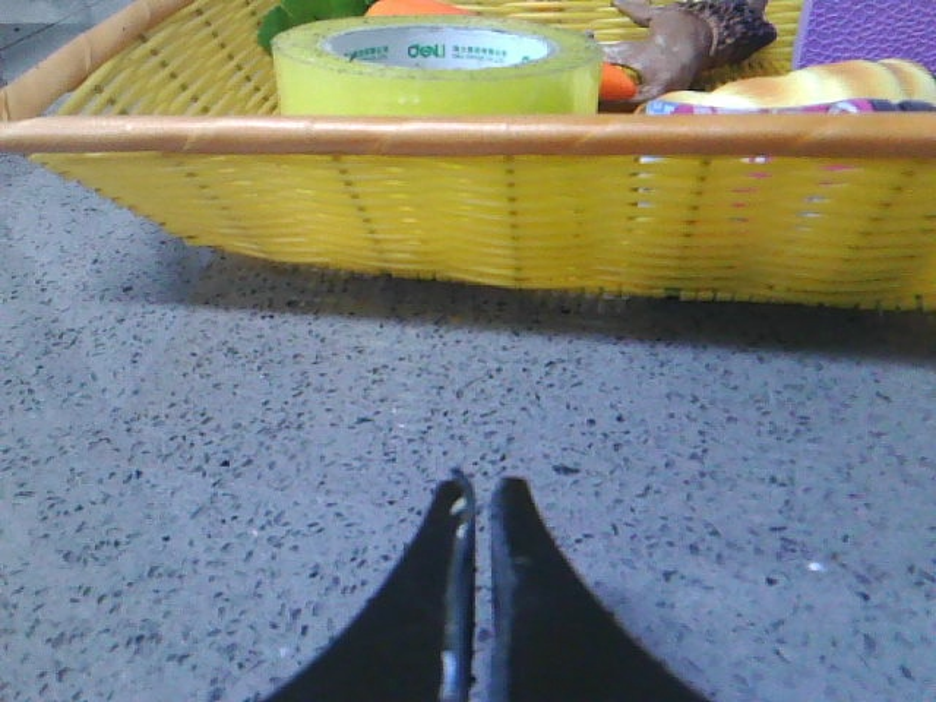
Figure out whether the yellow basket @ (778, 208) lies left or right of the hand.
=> That's right.
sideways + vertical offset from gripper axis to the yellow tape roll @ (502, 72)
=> Move 1.0 cm right and 6.9 cm up.
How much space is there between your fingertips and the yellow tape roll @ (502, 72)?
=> Something like 14.4 cm.
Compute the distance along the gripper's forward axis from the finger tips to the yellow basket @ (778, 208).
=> 7.2 cm more.
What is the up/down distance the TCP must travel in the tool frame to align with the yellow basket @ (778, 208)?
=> Looks like 3.9 cm up.
